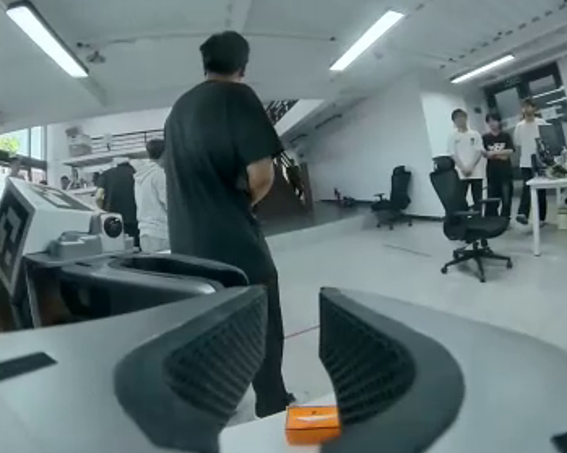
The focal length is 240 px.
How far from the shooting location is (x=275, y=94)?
3.787 metres

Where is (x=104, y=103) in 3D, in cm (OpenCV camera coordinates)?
(-279.8, -177.0, 298.6)

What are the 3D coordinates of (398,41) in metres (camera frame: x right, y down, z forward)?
(1.635, -2.516, 2.594)

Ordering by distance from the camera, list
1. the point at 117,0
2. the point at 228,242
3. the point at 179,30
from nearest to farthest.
the point at 228,242 < the point at 117,0 < the point at 179,30

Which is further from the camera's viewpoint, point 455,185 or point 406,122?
point 406,122

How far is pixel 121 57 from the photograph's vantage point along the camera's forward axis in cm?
213.1

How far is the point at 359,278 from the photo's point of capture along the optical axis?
8.565ft

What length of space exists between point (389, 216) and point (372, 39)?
11.434ft

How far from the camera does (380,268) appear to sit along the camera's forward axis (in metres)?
2.741

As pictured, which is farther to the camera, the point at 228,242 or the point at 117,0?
the point at 117,0

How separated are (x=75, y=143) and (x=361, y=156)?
5.490m

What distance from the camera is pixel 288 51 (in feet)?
8.765

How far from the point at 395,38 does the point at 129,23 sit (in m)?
3.253

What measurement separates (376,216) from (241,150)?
4.526m

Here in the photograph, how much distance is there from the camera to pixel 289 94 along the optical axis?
12.644 feet

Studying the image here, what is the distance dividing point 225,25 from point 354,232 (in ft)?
12.816

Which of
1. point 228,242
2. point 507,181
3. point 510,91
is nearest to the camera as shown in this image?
point 228,242

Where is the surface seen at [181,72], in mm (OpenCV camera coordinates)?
(-1453, -2074, 2817)

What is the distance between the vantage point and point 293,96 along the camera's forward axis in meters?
3.888

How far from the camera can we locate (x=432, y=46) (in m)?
2.715

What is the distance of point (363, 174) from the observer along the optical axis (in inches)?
213.30

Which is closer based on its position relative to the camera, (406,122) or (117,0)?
(117,0)

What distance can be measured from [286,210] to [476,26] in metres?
5.317
